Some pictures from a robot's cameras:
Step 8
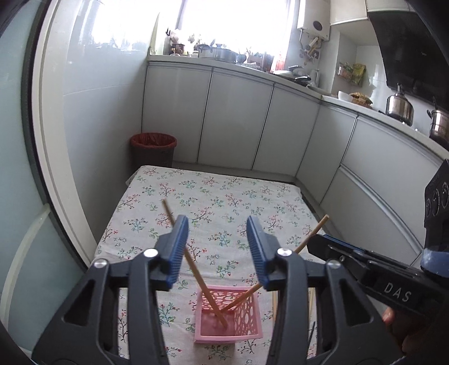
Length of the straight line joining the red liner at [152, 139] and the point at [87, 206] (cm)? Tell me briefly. About 61.2 centimeters apart.
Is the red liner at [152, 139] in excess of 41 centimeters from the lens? Yes.
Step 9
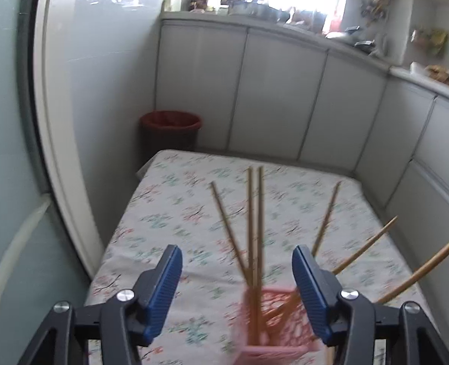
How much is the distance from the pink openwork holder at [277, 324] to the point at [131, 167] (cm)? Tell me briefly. That's roughly 82.7 centimeters.
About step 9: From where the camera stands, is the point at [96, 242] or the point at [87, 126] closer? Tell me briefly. Going with the point at [96, 242].
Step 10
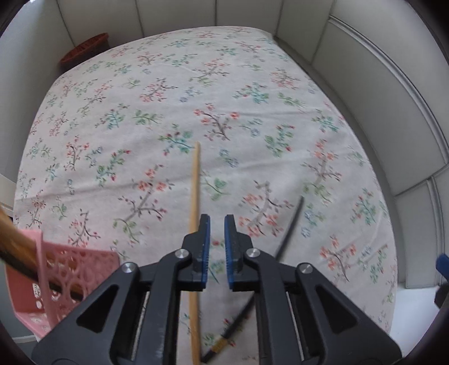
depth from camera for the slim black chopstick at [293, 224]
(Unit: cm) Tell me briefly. It's roughly 14.9 centimeters from the lens.
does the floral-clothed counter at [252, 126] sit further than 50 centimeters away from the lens No.
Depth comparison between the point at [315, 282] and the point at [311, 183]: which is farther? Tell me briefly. The farther one is the point at [311, 183].
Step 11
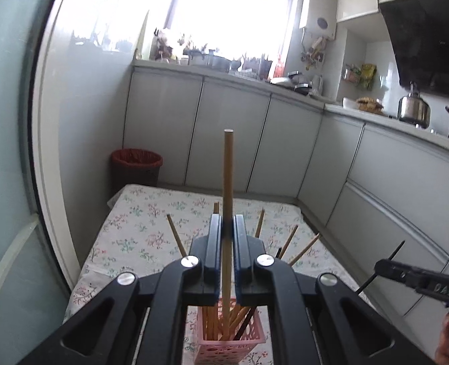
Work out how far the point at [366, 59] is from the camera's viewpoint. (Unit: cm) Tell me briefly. About 127.0 centimeters.
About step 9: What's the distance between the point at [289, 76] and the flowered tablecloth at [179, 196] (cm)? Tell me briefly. 84.0 centimeters or so.
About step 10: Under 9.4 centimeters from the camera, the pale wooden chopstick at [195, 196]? No.
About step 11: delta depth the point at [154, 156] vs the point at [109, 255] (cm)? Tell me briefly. The point at [154, 156] is farther by 66.7 centimeters.
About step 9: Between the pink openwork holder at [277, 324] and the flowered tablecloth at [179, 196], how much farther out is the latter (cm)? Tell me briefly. Roughly 26.2 centimeters farther from the camera.
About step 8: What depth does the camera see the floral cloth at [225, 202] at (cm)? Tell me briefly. That's 49.2 centimeters.
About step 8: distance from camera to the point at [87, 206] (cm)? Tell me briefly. Roughly 45.7 centimeters.
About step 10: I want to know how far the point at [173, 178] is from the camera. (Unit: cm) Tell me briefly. That's 16.8 centimeters.
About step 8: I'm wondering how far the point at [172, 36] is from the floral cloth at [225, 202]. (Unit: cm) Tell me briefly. My estimate is 147.1 centimeters.
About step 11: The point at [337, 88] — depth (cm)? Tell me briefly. Roughly 138.7 centimeters from the viewpoint.
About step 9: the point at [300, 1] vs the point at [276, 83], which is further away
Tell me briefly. Probably the point at [300, 1].
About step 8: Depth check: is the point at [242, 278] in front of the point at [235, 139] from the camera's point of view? Yes.
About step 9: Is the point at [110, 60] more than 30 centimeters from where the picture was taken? Yes.
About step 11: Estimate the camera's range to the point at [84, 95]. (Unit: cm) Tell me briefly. Roughly 47.4 centimeters.
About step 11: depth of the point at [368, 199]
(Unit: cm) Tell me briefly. Around 81.3 centimeters.
